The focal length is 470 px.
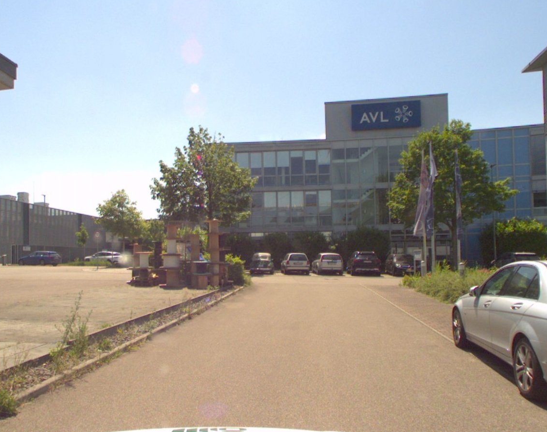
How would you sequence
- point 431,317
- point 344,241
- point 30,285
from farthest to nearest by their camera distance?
point 344,241, point 30,285, point 431,317

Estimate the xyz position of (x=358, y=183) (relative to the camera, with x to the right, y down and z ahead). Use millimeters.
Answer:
(6990, -2702, 42702)

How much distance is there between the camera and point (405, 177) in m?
42.6

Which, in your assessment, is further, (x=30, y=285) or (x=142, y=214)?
(x=142, y=214)

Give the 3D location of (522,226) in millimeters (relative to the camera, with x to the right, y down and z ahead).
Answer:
(17585, 943, 37182)

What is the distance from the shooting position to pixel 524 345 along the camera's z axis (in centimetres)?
534

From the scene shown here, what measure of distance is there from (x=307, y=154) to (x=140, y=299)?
30992mm

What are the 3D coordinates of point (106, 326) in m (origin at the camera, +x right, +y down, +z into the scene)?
(-3.03, 1.94, 7.91)

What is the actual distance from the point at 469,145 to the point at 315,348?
99.9 feet

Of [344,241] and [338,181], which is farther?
[338,181]

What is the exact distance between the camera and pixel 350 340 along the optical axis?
27.8 feet

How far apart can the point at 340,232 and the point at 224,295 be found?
2930 centimetres

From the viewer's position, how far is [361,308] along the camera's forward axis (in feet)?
43.9

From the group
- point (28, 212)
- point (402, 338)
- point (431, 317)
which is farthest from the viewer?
point (28, 212)

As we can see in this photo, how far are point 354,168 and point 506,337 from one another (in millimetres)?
39528

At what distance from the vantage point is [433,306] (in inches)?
539

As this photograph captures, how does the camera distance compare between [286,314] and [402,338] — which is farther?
[286,314]

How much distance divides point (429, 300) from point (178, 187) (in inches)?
778

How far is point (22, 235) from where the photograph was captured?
63.8 m

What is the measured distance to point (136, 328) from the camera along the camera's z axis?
8.50 m

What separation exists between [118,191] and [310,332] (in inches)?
1382

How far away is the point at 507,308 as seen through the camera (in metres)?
5.88

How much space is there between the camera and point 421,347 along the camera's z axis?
790 cm
